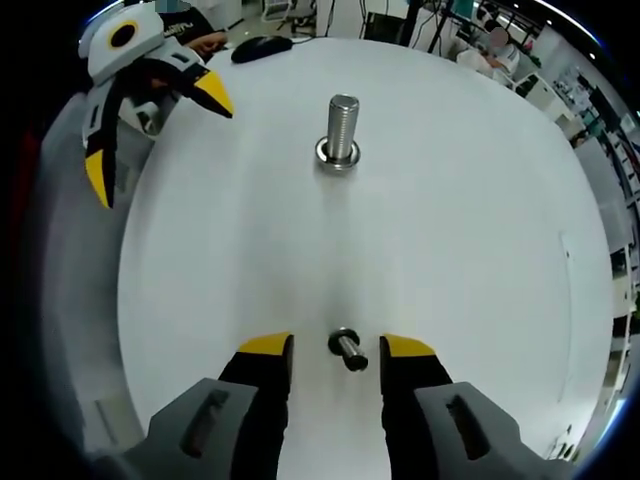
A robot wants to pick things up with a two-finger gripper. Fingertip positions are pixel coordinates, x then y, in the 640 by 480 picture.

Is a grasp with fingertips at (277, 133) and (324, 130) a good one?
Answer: No

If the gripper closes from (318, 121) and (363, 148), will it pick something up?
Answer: Yes

